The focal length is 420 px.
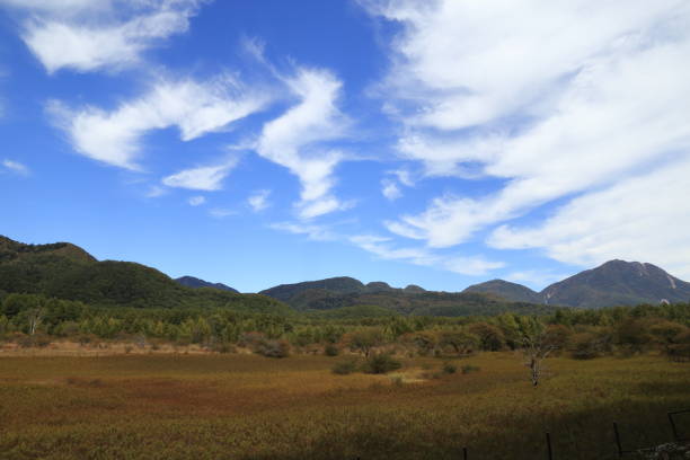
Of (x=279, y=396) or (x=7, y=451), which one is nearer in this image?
(x=7, y=451)

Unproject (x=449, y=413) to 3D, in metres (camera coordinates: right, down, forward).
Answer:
(7.27, 12.78, 29.45)

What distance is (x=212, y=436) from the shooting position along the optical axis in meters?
24.3

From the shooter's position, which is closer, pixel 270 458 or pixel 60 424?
pixel 270 458

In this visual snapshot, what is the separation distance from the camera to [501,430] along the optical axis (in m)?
24.0

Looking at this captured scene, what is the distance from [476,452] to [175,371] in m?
54.7

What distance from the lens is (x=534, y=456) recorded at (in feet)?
61.2

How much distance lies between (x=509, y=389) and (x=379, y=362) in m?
27.8

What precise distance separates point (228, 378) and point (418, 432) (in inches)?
1445

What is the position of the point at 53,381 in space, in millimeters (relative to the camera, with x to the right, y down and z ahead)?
(-31869, 16582, 46188)

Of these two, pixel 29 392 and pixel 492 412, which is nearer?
pixel 492 412

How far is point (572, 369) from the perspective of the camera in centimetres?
5634

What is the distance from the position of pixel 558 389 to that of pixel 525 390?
272cm

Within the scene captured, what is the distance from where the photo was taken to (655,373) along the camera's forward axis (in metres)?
42.6

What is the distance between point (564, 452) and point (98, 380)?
47.0 m

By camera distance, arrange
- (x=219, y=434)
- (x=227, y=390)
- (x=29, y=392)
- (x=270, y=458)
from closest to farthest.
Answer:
(x=270, y=458) < (x=219, y=434) < (x=29, y=392) < (x=227, y=390)

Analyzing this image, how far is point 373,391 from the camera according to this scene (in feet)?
143

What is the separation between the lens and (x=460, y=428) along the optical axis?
24547 millimetres

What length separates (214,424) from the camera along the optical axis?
2755 centimetres

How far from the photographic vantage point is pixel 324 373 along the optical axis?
202 feet

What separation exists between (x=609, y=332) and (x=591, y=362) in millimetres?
14643

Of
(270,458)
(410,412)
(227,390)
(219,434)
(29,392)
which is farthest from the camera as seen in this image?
(227,390)

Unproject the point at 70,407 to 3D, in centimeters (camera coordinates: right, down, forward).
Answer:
(-2151, 1391, 3309)
